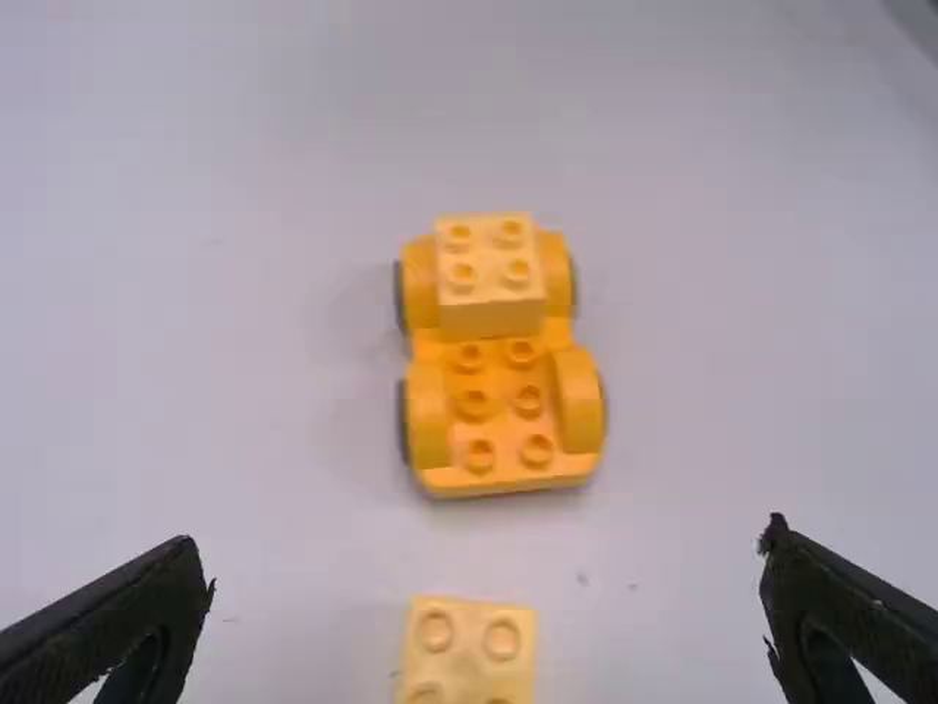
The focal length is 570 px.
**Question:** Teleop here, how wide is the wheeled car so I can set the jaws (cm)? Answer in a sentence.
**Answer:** The wheeled car is approximately 5.5 centimetres in width.

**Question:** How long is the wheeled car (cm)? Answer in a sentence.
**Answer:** Lengthwise, the wheeled car comes in at around 8.8 centimetres.

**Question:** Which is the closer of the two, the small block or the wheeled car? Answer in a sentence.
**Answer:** Comparing the small block and the wheeled car, the smaller distance from the camera belongs to the small block.

